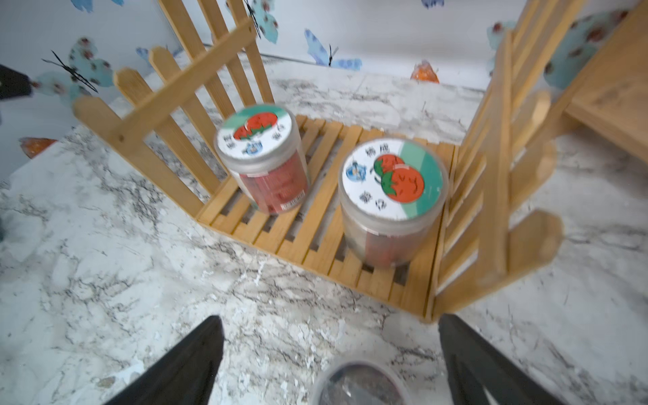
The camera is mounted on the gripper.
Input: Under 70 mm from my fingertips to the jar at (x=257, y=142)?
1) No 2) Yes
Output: 1
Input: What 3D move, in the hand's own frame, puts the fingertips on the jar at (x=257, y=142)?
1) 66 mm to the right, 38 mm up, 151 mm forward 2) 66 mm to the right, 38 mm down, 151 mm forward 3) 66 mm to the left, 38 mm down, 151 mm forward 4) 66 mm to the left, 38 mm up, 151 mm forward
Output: 4
